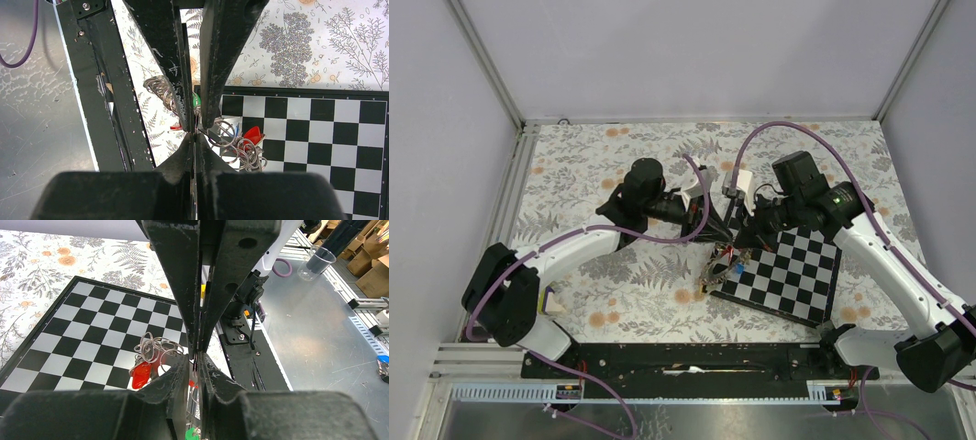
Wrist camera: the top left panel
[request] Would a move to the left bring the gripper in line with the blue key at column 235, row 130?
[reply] No
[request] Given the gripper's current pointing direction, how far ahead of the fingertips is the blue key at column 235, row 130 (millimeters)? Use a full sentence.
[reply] The approach depth from the fingertips to the blue key at column 235, row 130 is about 107 millimeters.
